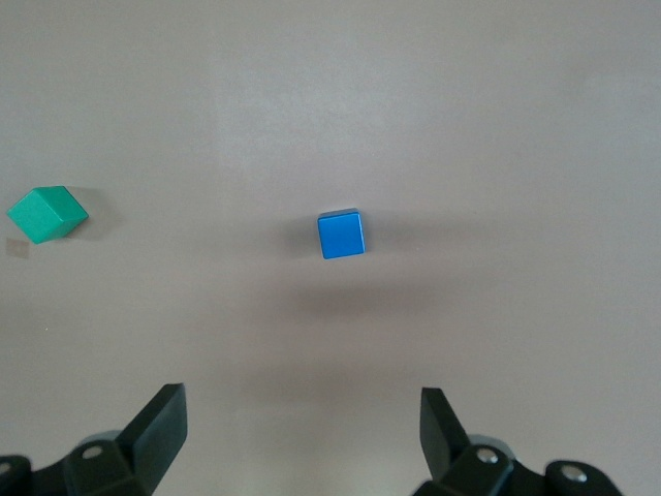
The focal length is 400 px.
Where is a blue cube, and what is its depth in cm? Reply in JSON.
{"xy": [340, 234], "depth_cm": 46.4}
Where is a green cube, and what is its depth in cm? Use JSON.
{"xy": [46, 214], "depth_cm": 46.8}
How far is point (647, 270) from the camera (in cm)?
52.0
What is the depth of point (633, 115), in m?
0.481
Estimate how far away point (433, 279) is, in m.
0.526
